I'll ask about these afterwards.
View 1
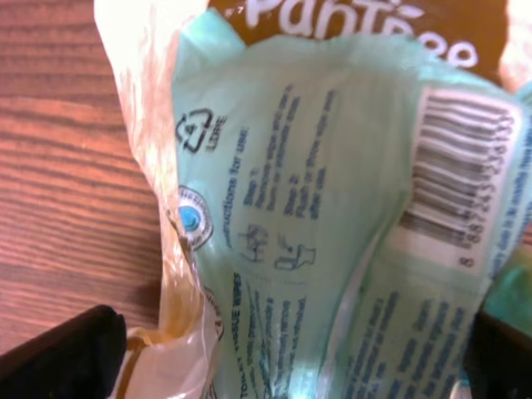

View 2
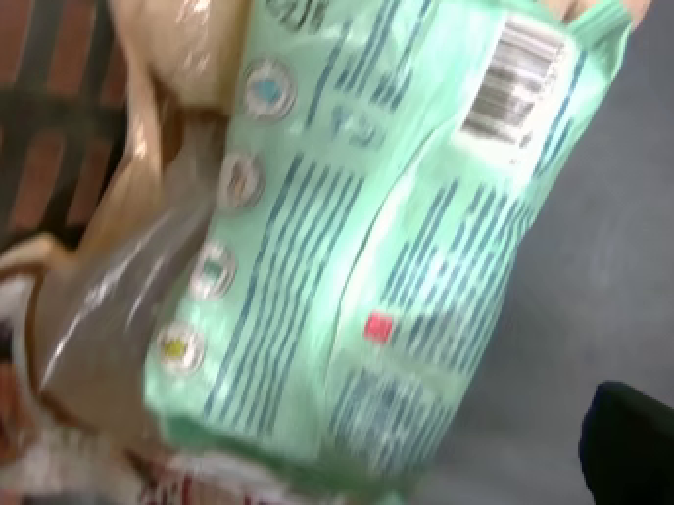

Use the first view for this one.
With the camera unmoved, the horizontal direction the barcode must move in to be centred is left.
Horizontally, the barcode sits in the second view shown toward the right.
